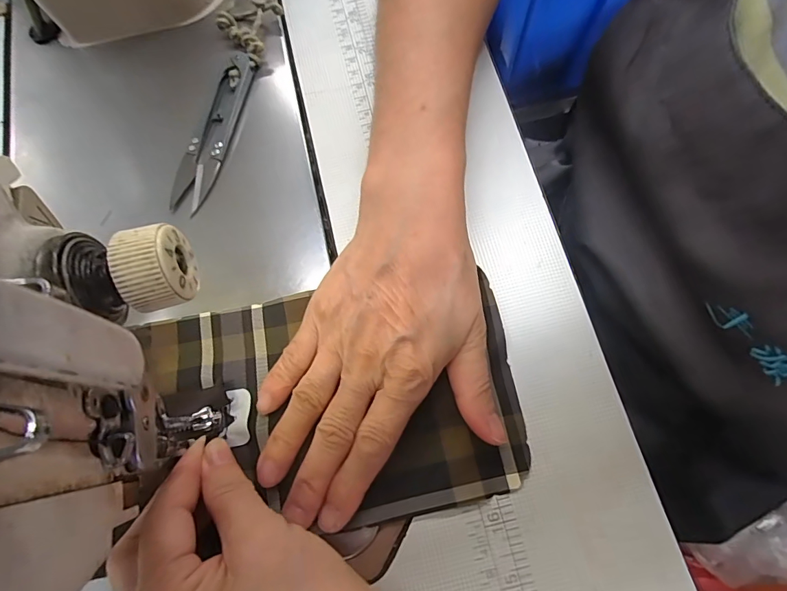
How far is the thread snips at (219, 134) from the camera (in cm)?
24.9
